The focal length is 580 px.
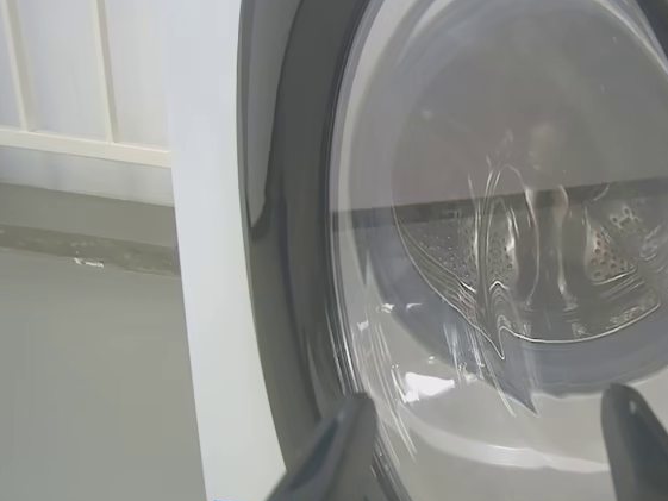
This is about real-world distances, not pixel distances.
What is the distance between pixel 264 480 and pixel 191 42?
0.37 m

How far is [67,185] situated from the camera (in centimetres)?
168.5

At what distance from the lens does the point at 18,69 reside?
59.63 inches

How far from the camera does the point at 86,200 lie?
1.68m

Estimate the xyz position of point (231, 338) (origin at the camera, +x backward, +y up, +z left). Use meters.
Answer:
(-0.528, -0.076, 0.084)

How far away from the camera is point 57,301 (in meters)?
1.34

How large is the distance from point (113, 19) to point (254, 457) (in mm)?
1147

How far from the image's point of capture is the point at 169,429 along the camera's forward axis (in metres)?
0.93

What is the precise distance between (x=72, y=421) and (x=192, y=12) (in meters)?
0.71

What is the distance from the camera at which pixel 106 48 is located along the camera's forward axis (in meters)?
1.46

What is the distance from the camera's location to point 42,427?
3.071 feet

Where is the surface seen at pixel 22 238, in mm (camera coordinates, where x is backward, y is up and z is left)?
(-1548, 14, 677)

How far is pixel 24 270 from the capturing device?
147.2 cm

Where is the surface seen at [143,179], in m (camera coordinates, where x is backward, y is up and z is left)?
(-1.627, 0.160, 0.442)

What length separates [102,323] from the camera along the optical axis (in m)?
1.25
